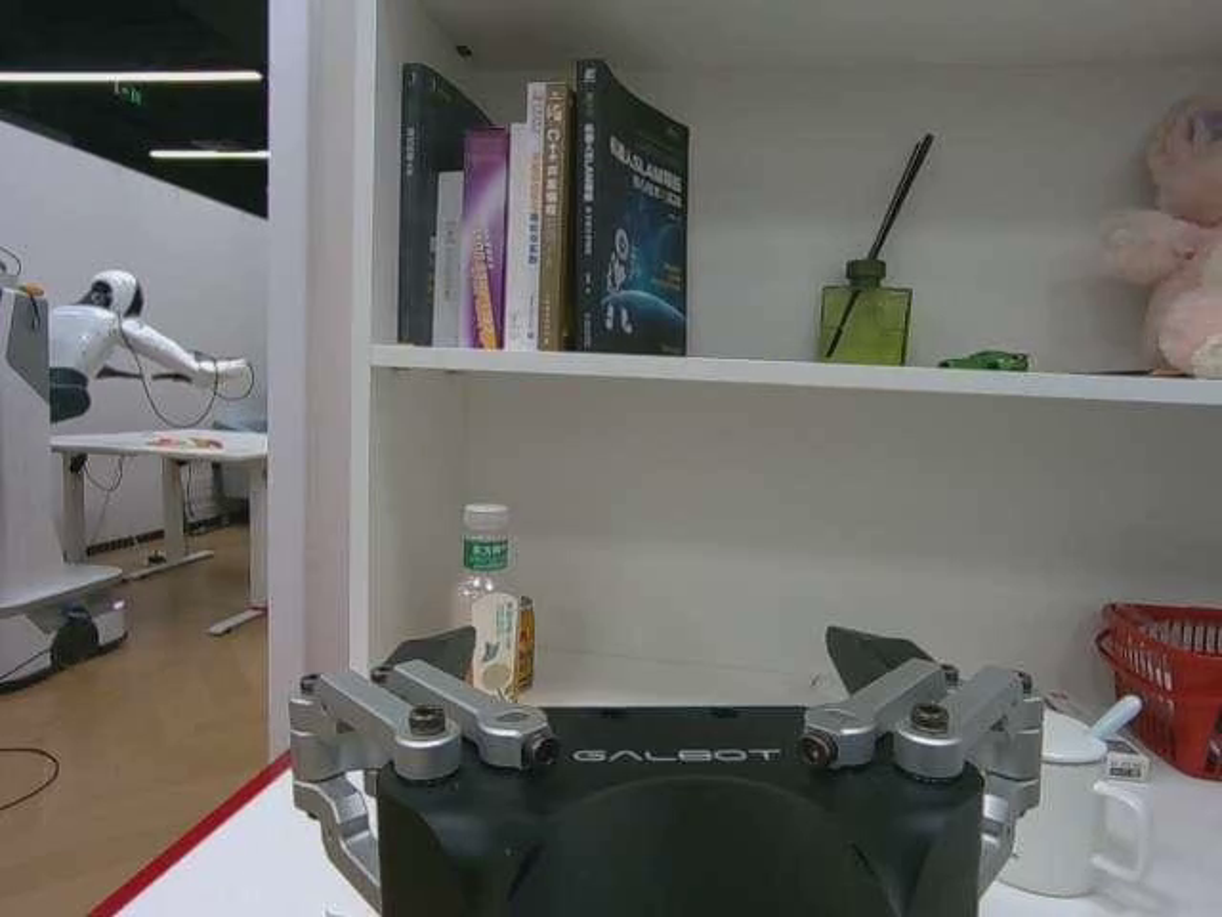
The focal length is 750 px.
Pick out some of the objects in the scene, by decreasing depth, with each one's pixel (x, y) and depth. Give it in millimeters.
green glass bottle: [863, 319]; 775 mm
book: [631, 255]; 718 mm
book: [447, 298]; 713 mm
book: [436, 117]; 695 mm
book: [487, 149]; 683 mm
book: [524, 174]; 672 mm
pink plush toy: [1175, 249]; 671 mm
green toy car: [986, 360]; 667 mm
book: [548, 104]; 648 mm
red plastic basket: [1169, 658]; 644 mm
white mug: [1054, 853]; 479 mm

